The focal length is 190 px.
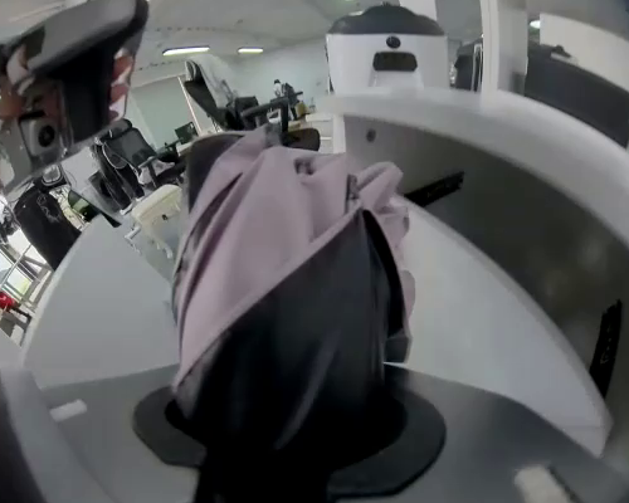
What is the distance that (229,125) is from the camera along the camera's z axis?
1024 mm

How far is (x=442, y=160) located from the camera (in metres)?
0.283

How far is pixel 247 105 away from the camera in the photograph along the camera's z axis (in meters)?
0.932

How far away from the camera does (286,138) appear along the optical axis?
1.178 meters

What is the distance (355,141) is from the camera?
203 mm

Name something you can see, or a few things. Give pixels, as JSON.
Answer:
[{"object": "umbrella", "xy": [283, 274]}]
